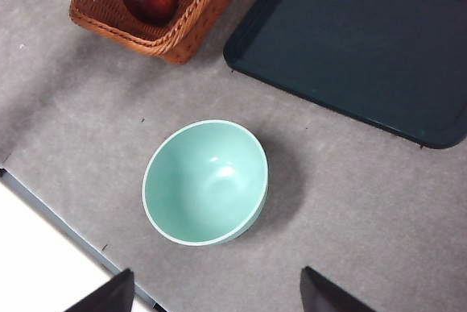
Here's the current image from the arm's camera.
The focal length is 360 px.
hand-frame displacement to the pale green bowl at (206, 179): left: 0.010 m, then down: 0.052 m, then forward: 0.254 m
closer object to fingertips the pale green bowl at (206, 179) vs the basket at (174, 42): the pale green bowl
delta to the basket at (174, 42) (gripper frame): left: 0.044 m, then up: 0.081 m, then forward: 0.316 m
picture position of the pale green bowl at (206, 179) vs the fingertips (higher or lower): higher
